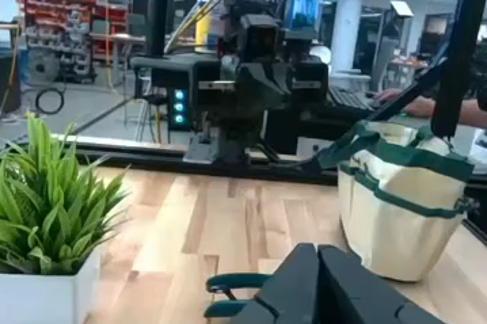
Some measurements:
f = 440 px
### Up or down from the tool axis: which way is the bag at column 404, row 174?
Down

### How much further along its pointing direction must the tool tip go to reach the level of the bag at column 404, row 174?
Approximately 330 mm

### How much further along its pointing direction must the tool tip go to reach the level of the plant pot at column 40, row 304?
Approximately 161 mm

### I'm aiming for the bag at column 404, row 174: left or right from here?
Right

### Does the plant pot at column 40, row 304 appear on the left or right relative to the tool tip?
Left

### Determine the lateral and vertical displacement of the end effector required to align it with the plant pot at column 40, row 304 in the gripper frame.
Left 177 mm and down 127 mm

